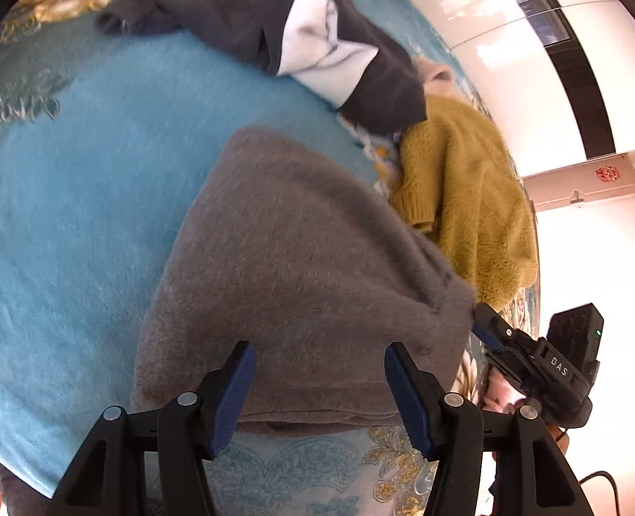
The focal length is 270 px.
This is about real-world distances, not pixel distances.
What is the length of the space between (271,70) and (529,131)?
5.687 feet

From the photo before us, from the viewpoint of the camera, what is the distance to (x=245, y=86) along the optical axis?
0.20 metres

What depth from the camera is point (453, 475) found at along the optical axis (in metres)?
0.04

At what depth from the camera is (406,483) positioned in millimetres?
228

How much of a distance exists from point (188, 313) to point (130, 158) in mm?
111

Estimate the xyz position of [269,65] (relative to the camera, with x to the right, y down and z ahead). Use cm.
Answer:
(-4.1, -16.9, 19.1)

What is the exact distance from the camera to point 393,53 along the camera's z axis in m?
0.23

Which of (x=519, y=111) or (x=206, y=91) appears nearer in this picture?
(x=206, y=91)

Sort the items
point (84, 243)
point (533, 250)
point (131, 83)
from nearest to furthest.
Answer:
point (84, 243) → point (131, 83) → point (533, 250)

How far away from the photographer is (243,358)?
97 mm

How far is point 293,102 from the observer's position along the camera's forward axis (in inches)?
9.00

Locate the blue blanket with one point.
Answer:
(84,194)

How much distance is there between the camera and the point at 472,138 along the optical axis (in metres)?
0.30

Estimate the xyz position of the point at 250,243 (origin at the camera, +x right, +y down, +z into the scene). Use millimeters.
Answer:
(-33, -7, 132)

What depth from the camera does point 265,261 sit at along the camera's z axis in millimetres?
131

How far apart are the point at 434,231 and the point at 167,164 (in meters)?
0.26

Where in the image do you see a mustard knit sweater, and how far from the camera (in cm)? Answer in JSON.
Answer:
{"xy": [467, 211], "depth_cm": 25.7}

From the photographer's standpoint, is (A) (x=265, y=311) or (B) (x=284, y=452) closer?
(A) (x=265, y=311)

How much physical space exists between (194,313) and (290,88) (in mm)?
227

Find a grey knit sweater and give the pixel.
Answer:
(295, 273)
